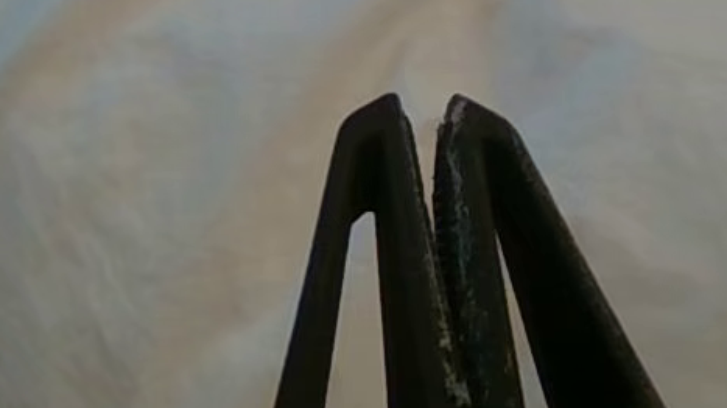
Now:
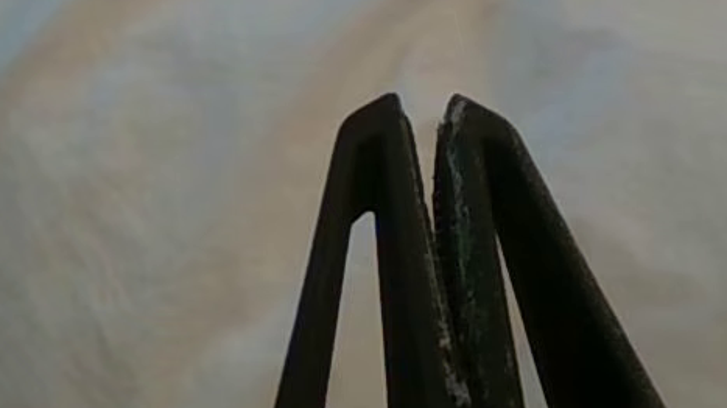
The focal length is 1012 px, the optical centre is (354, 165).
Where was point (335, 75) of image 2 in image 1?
[335, 74]
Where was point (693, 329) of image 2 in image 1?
[694, 329]
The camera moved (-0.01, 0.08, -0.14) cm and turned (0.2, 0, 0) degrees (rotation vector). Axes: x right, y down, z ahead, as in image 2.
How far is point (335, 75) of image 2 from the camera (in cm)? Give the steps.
In image 1: (335, 74)
Lens distortion: small
Corrected for the turn = (335, 74) rotated by (-0.2, 0, 0) degrees = (335, 78)
Disparity in y = 78 - 75 = 3 px, too small to triangulate
Estimated depth ≈ 35.8 cm
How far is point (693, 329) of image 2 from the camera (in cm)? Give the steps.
In image 1: (694, 329)
Lens distortion: small
Corrected for the turn = (694, 329) rotated by (-0.2, 0, 0) degrees = (694, 333)
Disparity in y = 333 - 329 = 4 px, too small to triangulate
Estimated depth ≈ 31.3 cm
